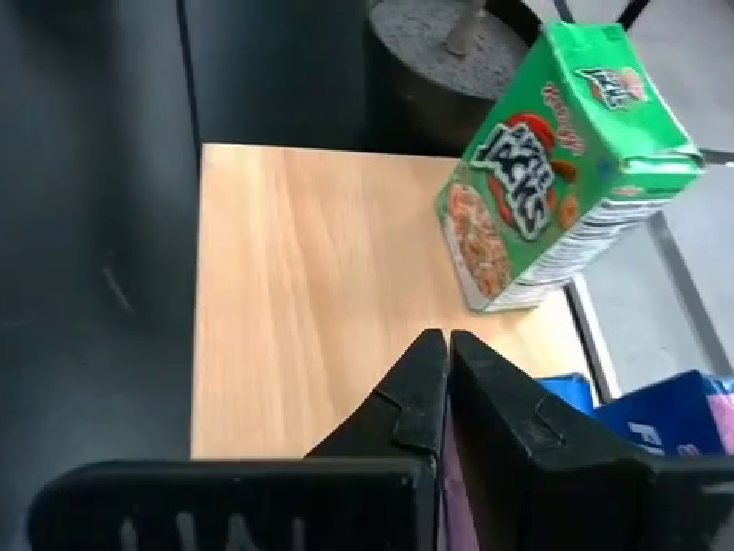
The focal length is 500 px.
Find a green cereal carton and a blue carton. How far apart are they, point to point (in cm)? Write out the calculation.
Green cereal carton: pixel (583, 155), depth ≈ 18.1 cm
Blue carton: pixel (698, 414), depth ≈ 13.9 cm
Gap across the image ≈ 8.4 cm
Depth gap = 18.1 - 13.9 = 4.2 cm
Total distance = √(gap across the image² + depth gap²) = √(8.4² + 4.2²) = 9.4 cm
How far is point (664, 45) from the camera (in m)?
2.289
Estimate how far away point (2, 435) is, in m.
0.220
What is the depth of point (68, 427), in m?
0.228
